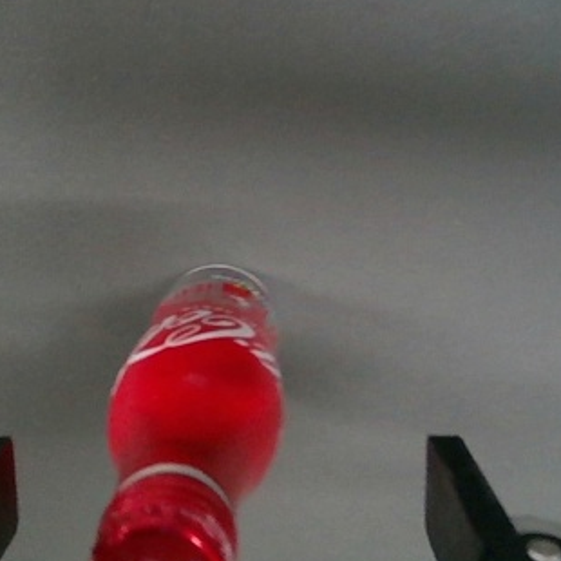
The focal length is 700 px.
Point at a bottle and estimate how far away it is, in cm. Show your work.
Position in the image: (198, 400)
Edges: (108, 444), (268, 465)
Size in pixels = sqrt((268 - 108)^2 + (465 - 444)^2) = 161 px
True size: about 4.0 cm
Distance from the camera = focal length * true size / size in pixels = 700 * 4.0 / 161 = 17.4 cm
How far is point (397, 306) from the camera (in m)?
0.302
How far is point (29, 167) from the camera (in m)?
0.296
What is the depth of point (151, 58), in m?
0.292
